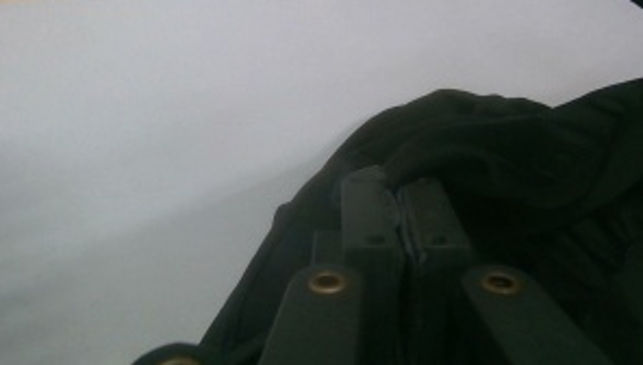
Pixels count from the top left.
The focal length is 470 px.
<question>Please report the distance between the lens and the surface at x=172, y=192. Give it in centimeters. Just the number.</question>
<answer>22.3</answer>
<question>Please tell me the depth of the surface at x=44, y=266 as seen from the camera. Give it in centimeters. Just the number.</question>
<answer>19.0</answer>
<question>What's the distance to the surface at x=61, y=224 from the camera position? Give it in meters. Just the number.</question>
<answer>0.202</answer>
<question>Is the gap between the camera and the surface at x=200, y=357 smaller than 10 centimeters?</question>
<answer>yes</answer>
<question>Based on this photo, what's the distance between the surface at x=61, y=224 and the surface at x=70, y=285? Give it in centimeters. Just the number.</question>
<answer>2.9</answer>
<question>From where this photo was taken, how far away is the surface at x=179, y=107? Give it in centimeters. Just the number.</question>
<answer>25.7</answer>
